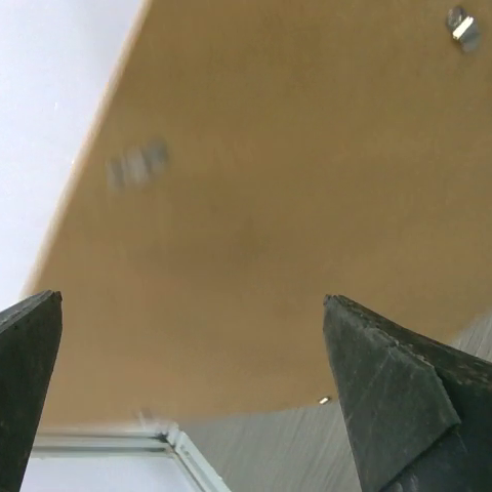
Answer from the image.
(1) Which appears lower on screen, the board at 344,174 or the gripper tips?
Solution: The gripper tips
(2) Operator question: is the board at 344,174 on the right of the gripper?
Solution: Yes
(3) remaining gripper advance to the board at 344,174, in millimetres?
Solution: Roughly 76 millimetres
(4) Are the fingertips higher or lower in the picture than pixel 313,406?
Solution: Higher
